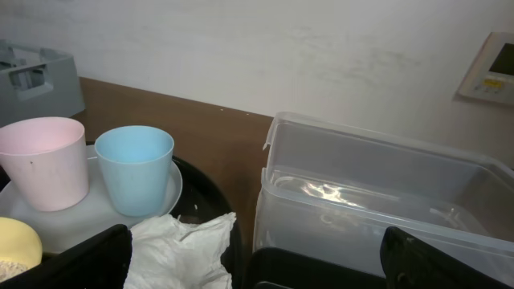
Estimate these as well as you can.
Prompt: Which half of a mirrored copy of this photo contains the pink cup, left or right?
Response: Right

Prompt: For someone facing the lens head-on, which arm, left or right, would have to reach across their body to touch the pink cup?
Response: Left

